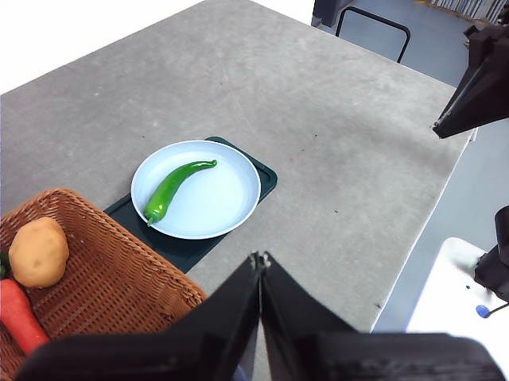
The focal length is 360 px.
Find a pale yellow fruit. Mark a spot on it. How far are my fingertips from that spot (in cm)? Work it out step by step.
Where the fingertips would meet: pixel (260, 263), depth ≈ 13.3 cm
Pale yellow fruit: pixel (40, 250), depth ≈ 43.8 cm
Ahead = object depth - fingertip depth = 43.8 - 13.3 = 30.5 cm
Right of the fingertips ≈ -26.6 cm
Down from the fingertips ≈ 4.5 cm
Total distance = √(ahead² + right² + down²) = √(30.5² + (-26.6)² + 4.5²) = 40.7 cm
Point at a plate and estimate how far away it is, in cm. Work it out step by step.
Location: (216, 198)
Edges: (131, 190), (260, 190)
Apparent size = 260 - 131 = 129 px
Actual size ≈ 20.6 cm
Depth = focal length · actual size / apparent size = 360 · 20.6 / 129 = 57.5 cm
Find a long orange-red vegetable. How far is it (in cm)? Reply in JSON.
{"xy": [18, 319], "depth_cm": 40.7}
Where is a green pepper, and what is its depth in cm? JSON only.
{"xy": [156, 208], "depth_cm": 54.4}
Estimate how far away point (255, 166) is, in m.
0.65
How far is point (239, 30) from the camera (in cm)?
96.7
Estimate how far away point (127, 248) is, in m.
0.46
